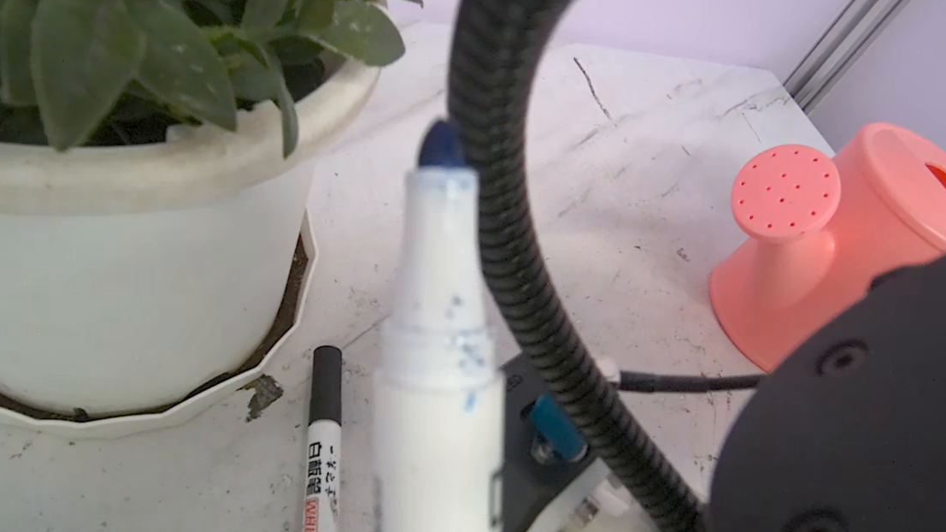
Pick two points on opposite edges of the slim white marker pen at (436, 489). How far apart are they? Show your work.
Physical size ≈ 1.2 cm
Opposite edges: (376, 489), (500, 489)
Size in pixels = 500 − 376 = 124 px
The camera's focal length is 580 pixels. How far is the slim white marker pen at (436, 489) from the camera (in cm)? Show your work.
Distance from the camera = focal length × physical size / size in pixels = 580 × 1.2 / 124 = 5.6 cm
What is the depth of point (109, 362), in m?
0.188
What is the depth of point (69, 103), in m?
0.073
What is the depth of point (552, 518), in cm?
12.9
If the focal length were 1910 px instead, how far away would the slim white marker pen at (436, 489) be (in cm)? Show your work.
Distance from the camera = focal length × physical size / size in pixels = 1910 × 1.2 / 124 = 18.5 cm
